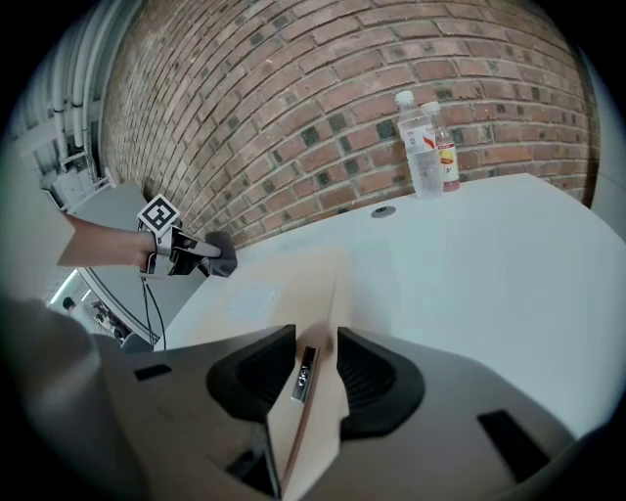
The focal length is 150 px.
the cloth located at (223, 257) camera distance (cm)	32.2
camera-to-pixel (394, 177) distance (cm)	33.8
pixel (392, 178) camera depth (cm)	34.1
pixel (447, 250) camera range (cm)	16.6
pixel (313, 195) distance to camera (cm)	43.3
